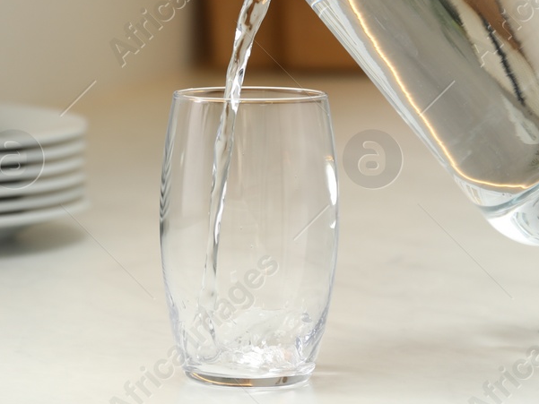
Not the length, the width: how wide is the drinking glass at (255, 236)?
8.4 centimetres.

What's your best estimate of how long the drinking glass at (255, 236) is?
14.0 centimetres.

